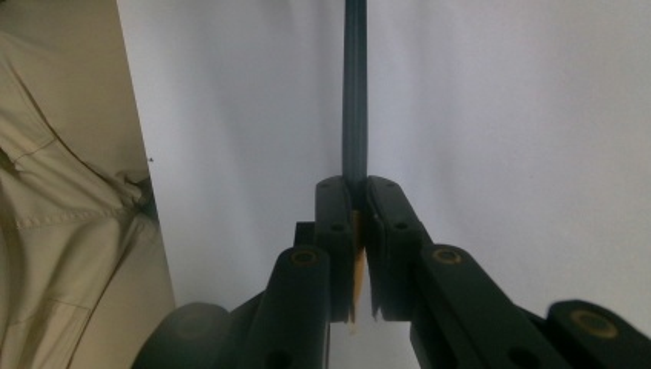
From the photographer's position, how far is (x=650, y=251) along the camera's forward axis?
0.470 ft

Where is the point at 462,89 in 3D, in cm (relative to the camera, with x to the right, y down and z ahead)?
(6.3, -4.3, 15.2)

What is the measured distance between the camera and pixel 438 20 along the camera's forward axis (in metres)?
0.153

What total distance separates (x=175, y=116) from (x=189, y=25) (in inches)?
1.84

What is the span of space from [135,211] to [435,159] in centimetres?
32.4

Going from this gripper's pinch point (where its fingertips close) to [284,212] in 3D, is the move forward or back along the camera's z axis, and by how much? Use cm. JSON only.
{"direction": "forward", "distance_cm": 5.1}

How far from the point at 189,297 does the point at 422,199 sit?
0.417 ft

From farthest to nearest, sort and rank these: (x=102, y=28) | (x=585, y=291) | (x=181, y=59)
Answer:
(x=102, y=28) → (x=181, y=59) → (x=585, y=291)

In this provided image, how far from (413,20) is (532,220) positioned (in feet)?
0.348

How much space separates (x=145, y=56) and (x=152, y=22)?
0.059 ft

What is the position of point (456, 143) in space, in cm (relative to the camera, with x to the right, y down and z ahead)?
(6.1, -1.8, 15.3)

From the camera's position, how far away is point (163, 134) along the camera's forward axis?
0.172 meters

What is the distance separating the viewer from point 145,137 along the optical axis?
0.173 meters

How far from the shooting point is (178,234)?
0.561 feet

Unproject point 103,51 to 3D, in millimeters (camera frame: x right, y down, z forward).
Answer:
(-182, -109, 273)

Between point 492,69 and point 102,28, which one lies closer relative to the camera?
point 492,69

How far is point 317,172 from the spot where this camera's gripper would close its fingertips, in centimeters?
5.2

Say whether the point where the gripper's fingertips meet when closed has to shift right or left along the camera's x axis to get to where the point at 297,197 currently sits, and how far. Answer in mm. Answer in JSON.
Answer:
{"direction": "left", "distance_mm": 22}

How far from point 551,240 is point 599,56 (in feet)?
0.273

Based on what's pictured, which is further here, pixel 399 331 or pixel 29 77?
pixel 29 77

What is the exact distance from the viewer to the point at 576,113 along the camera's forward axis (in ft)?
0.480

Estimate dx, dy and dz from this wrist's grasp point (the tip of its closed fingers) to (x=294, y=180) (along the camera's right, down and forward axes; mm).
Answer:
(-24, -8, 50)

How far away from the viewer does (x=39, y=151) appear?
28.4 centimetres

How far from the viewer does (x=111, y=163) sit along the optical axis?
0.313 m

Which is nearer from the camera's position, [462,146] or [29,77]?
[462,146]

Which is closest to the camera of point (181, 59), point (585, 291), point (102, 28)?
point (585, 291)

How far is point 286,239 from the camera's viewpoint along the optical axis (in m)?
0.163
